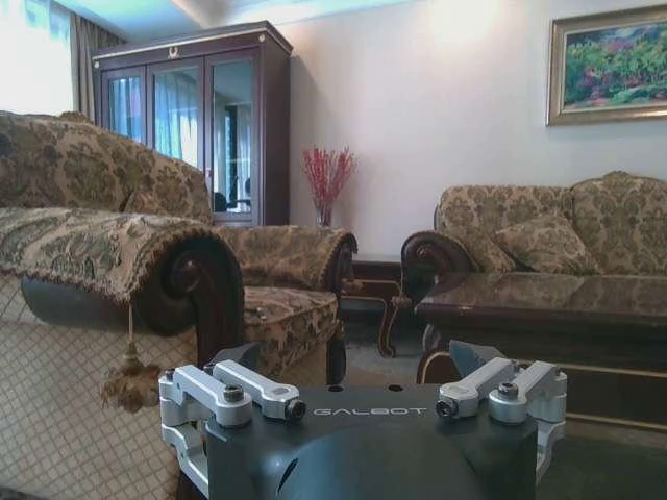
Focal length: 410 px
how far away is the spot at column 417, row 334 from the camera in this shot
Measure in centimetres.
265.4 cm
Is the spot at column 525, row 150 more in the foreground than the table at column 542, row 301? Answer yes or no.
no
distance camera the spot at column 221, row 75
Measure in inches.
114.3 in
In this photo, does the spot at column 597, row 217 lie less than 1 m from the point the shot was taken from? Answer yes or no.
no
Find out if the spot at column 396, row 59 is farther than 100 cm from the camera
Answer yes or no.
yes
